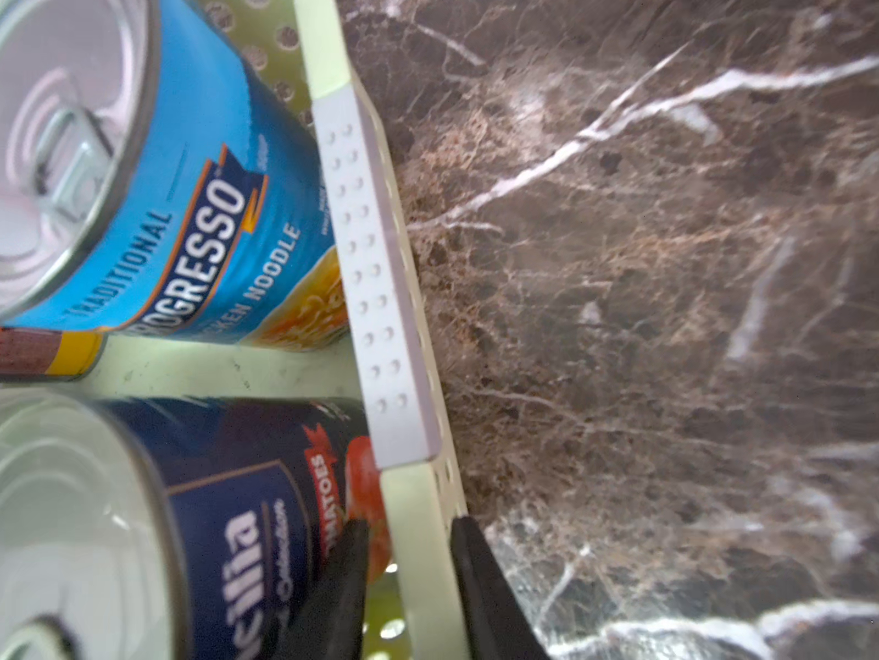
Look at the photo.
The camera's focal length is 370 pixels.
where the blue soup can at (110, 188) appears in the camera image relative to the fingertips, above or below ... above
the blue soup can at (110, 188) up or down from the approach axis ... up
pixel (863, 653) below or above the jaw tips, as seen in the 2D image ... below
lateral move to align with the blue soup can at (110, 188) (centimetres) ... left by 5.3
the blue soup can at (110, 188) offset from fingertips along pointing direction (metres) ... 0.006
